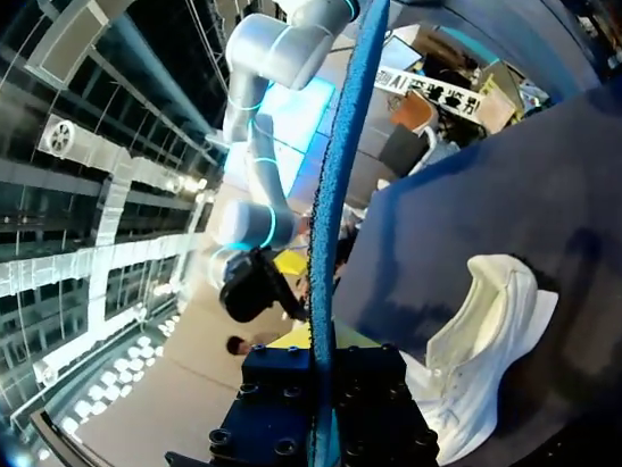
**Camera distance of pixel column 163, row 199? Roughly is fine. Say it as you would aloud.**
five hundred twenty-four centimetres

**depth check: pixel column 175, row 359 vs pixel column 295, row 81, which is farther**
pixel column 175, row 359

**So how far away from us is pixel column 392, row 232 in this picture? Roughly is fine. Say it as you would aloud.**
seventy-two centimetres

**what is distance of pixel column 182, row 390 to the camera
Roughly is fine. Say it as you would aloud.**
one hundred sixty-five centimetres

